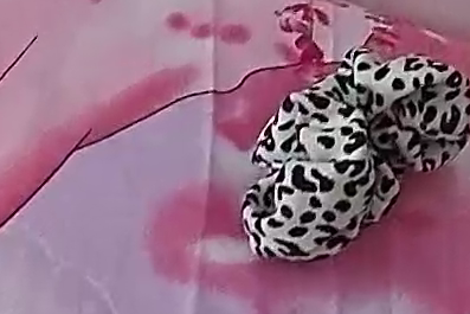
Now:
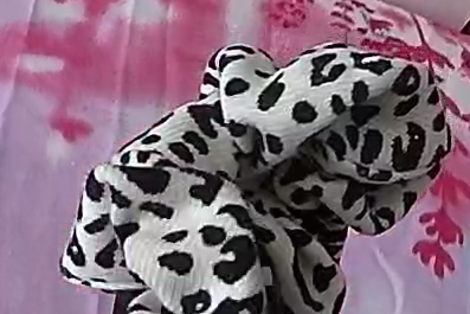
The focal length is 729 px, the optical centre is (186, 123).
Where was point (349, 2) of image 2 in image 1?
out of view
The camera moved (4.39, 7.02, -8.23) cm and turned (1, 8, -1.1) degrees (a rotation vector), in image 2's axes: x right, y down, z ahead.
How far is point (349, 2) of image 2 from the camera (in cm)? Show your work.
Same point in image 1: out of view, so can't triangulate
Estimated depth ≈ 41.3 cm
